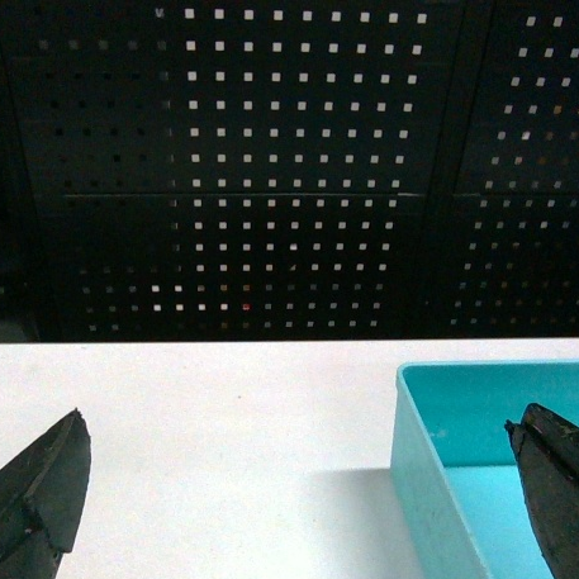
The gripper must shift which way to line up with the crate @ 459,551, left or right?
Right.
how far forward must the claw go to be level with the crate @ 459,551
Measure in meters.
About 0.088 m.
